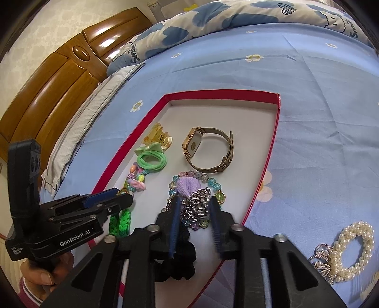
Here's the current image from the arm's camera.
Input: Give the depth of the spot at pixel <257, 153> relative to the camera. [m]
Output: 0.148m
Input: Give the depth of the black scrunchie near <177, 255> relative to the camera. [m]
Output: 0.104m
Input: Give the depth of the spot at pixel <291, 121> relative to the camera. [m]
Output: 0.147m
